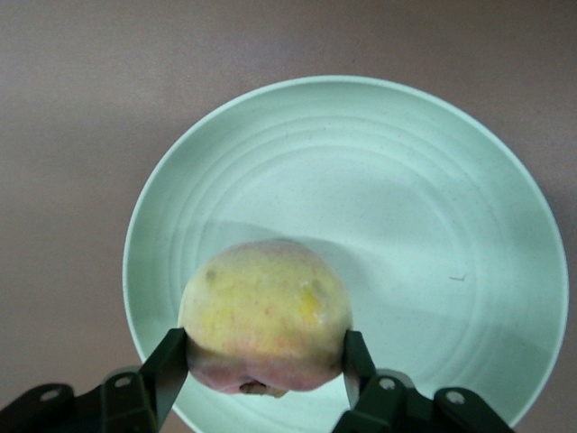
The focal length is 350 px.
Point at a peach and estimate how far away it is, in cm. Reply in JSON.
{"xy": [265, 316], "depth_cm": 13.7}
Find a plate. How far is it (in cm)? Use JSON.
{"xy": [361, 169], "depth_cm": 18.5}
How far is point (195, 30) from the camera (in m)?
0.189
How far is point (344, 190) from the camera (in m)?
0.189
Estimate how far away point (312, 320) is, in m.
0.138
